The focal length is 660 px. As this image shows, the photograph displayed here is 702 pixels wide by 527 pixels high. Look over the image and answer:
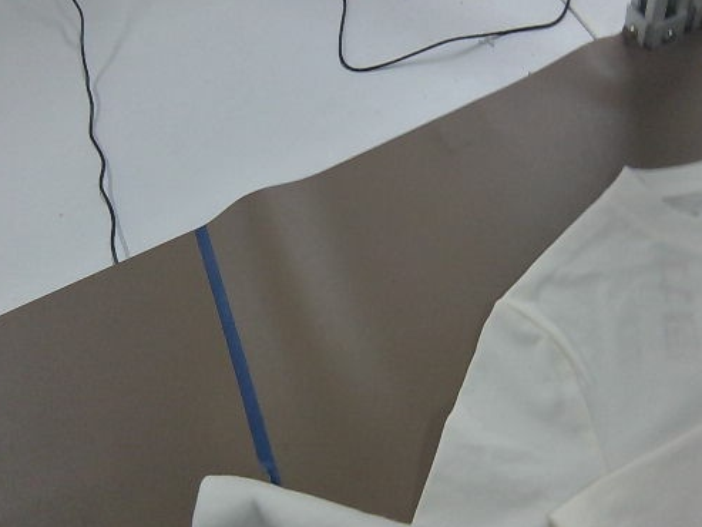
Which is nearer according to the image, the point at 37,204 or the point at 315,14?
the point at 37,204

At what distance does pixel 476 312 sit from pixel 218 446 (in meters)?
0.191

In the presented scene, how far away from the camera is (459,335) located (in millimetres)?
432

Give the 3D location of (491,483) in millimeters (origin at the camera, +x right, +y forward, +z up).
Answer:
(82, 380, -128)

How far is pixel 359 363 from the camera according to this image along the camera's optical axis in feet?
1.440

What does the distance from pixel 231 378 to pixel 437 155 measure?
225 mm

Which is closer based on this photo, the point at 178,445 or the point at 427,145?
the point at 178,445

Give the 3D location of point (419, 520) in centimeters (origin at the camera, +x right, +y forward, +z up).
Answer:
(4.0, 38.1, -15.0)

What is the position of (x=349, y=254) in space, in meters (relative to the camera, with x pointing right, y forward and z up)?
(-0.001, 0.482, 0.007)

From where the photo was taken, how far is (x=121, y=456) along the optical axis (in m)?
0.446

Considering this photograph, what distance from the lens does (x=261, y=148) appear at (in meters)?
0.696

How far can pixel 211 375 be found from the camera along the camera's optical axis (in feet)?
1.511

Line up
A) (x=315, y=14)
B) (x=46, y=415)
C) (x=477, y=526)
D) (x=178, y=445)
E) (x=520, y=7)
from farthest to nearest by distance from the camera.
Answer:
(x=315, y=14) > (x=520, y=7) > (x=46, y=415) > (x=178, y=445) > (x=477, y=526)

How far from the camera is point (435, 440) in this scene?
1.321ft

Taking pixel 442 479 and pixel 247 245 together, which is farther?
pixel 247 245

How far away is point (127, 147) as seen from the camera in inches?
29.21

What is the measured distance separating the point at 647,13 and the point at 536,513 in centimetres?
36.0

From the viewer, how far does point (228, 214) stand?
525mm

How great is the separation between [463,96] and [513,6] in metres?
0.130

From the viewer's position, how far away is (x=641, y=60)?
1.650ft

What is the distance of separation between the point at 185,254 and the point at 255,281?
0.067 metres

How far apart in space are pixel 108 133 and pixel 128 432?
42.1cm

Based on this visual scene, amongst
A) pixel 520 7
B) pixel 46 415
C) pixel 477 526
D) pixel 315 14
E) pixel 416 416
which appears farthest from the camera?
pixel 315 14
